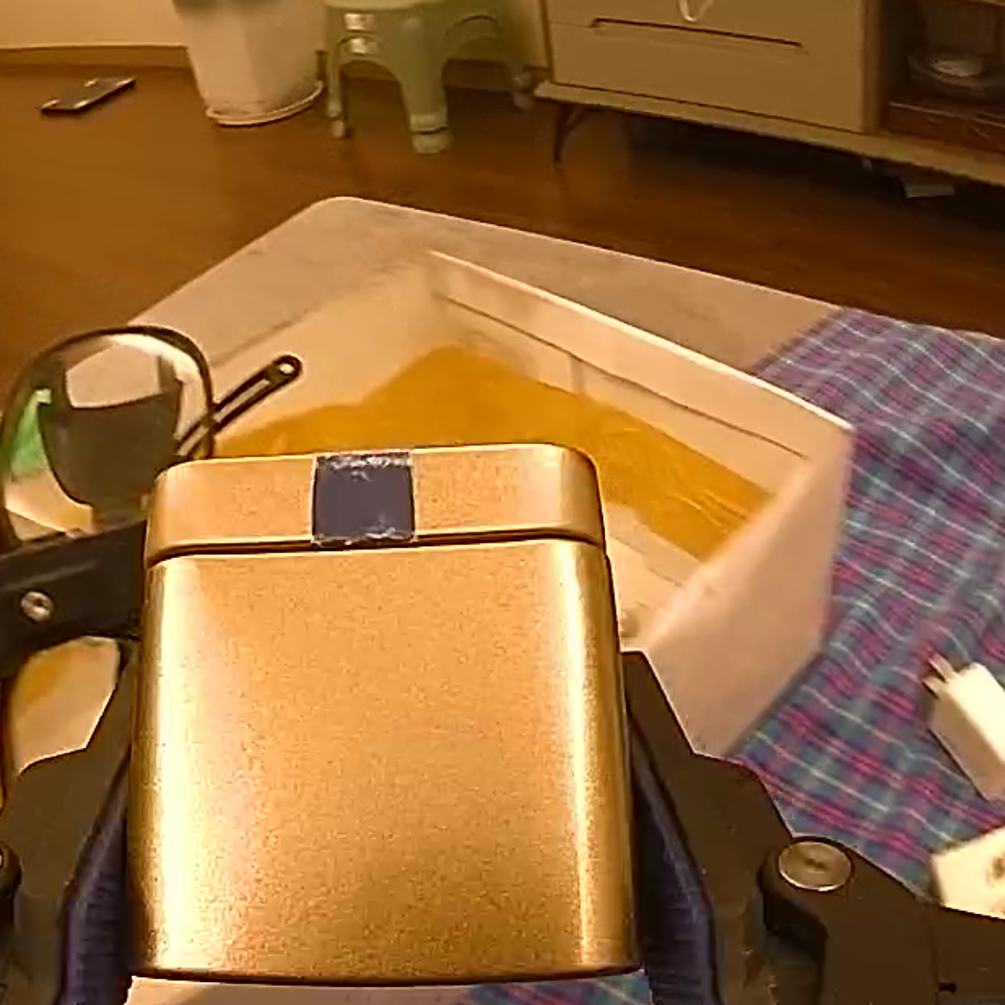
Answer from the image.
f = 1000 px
**Give your best guess for how wide the gold tin is.**
about 4 cm

**Which has the lower depth value, the gold tin or the white charger near (989,737)?**
the gold tin

**Distance, the gold tin near (374,783) to the white charger near (989,737)?**
about 32 cm

